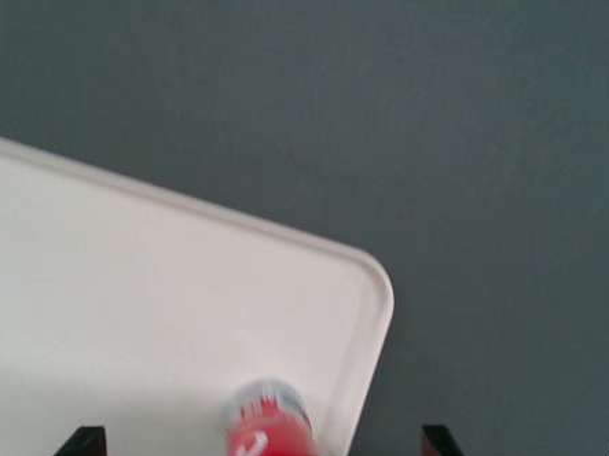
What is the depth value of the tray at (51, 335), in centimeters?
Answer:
30.8 cm
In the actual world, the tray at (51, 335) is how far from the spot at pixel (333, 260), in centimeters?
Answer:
17.7 cm
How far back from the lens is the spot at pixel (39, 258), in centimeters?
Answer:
30.7 cm
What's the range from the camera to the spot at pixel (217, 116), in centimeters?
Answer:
32.2 cm
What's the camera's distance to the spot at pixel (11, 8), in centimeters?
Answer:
30.1 cm
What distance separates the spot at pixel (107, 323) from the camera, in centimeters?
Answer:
31.4 cm
